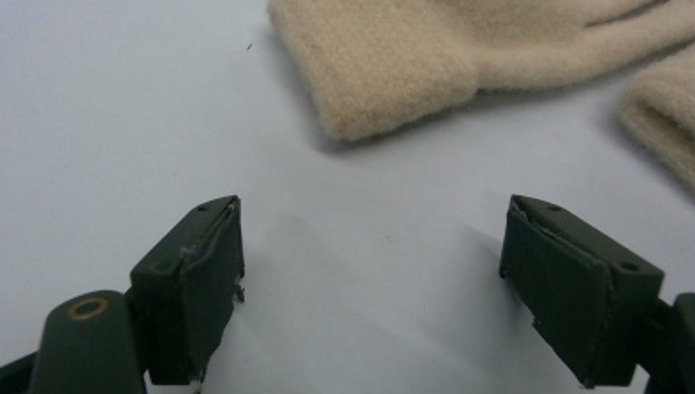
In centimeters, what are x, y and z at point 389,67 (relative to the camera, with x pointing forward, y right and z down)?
(11.9, 1.3, -4.0)

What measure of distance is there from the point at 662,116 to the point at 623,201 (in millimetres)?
30

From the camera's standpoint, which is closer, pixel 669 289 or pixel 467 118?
pixel 669 289

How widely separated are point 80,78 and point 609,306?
6.94 inches

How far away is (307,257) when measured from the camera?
108mm

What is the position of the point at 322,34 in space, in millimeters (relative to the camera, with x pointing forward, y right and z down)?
(127, -8, -54)

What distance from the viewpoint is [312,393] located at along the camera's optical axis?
91 millimetres

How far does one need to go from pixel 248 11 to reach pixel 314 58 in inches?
2.42

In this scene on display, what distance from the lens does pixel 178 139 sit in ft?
0.421

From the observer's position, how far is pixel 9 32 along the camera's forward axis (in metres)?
0.156

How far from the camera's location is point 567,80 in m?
0.132

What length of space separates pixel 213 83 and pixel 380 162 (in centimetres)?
7.0

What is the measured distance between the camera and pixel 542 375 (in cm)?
9.4

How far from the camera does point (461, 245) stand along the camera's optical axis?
0.362ft

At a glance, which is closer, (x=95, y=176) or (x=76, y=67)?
(x=95, y=176)

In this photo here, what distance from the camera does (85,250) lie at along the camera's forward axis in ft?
0.355

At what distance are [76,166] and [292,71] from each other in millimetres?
81

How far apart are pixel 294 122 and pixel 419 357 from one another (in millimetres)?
84

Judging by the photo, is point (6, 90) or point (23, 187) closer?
point (23, 187)

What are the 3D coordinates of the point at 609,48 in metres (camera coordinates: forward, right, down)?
(0.136, 0.092, -0.052)

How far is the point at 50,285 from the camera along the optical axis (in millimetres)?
103
